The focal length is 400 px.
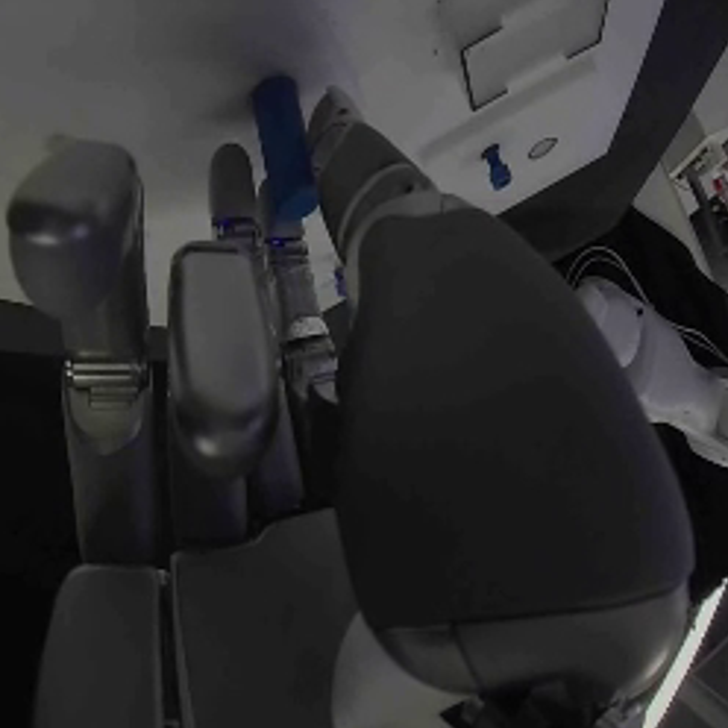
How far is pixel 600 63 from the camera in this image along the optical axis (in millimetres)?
174

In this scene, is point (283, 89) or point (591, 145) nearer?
point (283, 89)

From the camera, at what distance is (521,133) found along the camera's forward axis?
0.681 feet

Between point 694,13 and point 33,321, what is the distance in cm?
45.8

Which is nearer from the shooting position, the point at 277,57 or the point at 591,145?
the point at 277,57

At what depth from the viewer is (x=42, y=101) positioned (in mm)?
79

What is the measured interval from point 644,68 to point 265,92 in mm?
256

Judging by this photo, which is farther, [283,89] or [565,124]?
[565,124]

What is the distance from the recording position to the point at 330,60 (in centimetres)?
11.3

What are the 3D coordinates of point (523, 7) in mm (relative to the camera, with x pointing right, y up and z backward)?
(57, 99, -108)

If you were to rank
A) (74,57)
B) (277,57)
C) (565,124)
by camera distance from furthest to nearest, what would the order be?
(565,124) > (277,57) > (74,57)

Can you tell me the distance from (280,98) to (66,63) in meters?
0.065

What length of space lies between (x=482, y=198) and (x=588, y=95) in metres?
0.101

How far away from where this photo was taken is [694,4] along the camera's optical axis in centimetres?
14.4

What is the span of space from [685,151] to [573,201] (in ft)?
4.680

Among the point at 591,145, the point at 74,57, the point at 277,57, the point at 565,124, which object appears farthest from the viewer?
the point at 591,145

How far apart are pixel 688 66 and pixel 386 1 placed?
27.9 cm

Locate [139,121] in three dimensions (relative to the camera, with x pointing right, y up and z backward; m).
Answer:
(-0.072, 0.058, -0.103)

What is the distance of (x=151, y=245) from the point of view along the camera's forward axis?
0.181 m

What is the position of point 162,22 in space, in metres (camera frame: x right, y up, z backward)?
(-0.053, 0.068, -0.078)

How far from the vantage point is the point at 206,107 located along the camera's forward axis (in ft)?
0.360

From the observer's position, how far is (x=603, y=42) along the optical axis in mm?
157

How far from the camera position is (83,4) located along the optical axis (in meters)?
0.063
